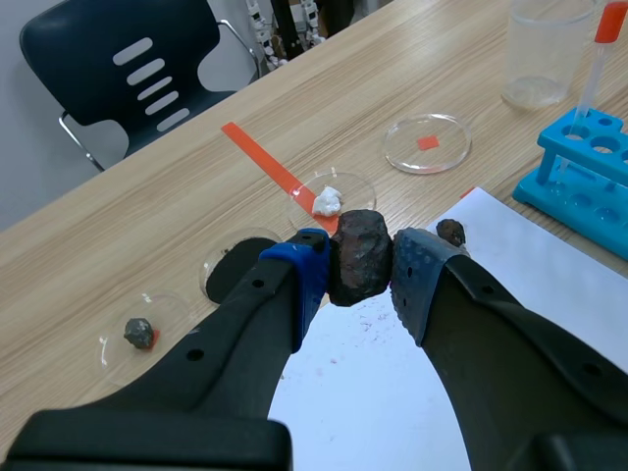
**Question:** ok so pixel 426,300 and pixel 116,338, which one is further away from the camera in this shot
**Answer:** pixel 116,338

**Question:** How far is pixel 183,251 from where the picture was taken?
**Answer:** 406 millimetres

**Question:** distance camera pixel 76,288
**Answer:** 408 millimetres

